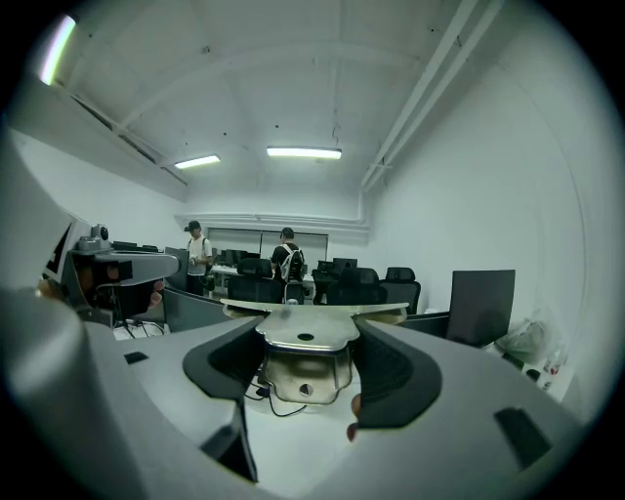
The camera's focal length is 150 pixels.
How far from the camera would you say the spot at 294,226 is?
approx. 3.59 m
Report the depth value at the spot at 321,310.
approx. 0.12 m
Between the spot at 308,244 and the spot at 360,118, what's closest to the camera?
the spot at 360,118
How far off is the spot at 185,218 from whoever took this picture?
approx. 3.19 m
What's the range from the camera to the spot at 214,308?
approx. 0.52 m
